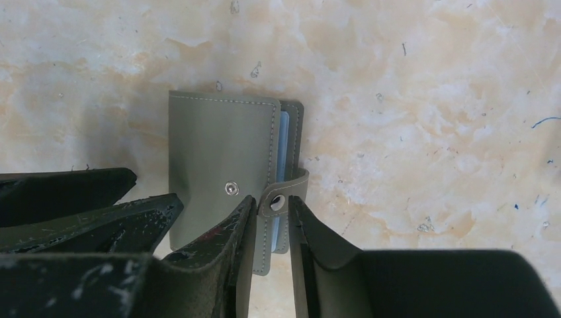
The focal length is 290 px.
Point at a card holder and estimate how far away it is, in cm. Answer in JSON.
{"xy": [227, 132], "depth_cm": 15.8}
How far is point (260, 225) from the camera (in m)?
0.163
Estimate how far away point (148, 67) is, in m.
0.177
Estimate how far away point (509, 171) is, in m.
0.188
